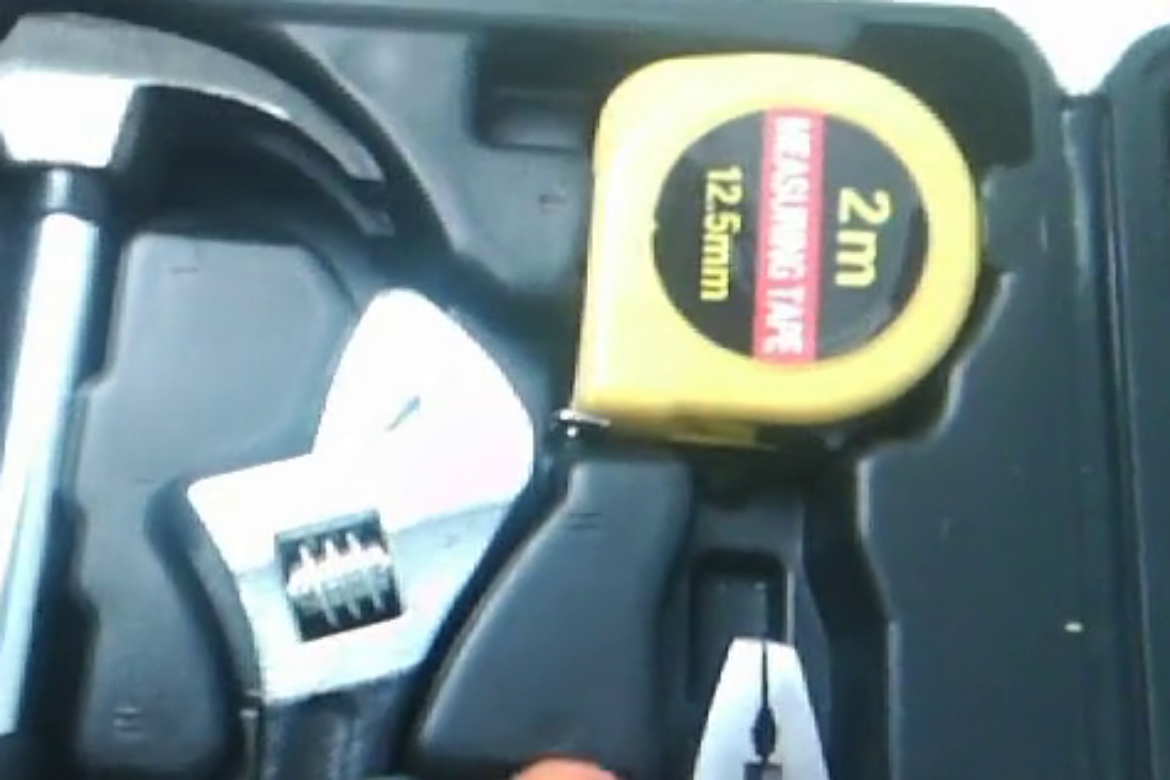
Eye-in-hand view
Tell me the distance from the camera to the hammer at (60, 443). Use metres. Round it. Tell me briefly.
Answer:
Somewhere near 0.17 m.
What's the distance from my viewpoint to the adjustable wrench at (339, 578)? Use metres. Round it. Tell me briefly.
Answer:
Roughly 0.17 m from the viewpoint.
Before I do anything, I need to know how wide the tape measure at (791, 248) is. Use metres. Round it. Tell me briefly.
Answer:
About 0.05 m, judging by the image.
